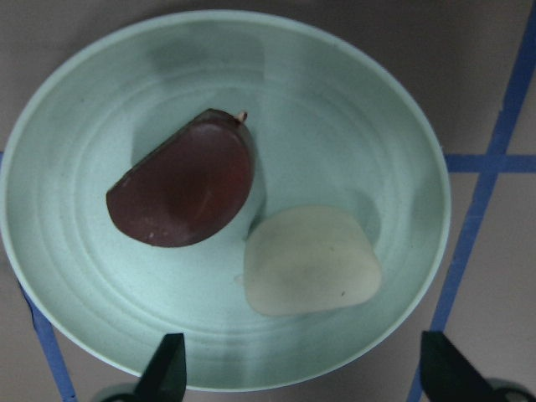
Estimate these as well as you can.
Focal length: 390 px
Question: If motion from the cream bun at pixel (310, 261)'s position to the dark bun at pixel (184, 193)'s position continued one more equal step, would it end up to the right or left of the dark bun at pixel (184, 193)?
A: right
B: left
Answer: B

Question: Someone meant to say 'the right one' of the cream bun at pixel (310, 261) and the dark bun at pixel (184, 193), as the camera sees them, but said 'the left one' by mistake. Which did they intend, the dark bun at pixel (184, 193) or the cream bun at pixel (310, 261)?
A: the dark bun
B: the cream bun
Answer: B

